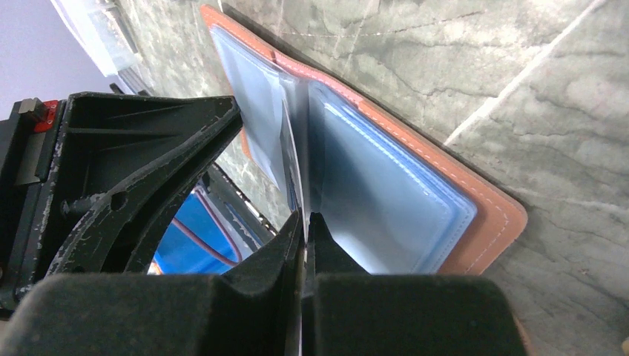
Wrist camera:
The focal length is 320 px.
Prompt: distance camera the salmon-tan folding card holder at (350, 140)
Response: It's 4.4 inches away.

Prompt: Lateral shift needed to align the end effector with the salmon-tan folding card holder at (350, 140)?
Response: For the salmon-tan folding card holder at (350, 140): 0.6 inches to the right.

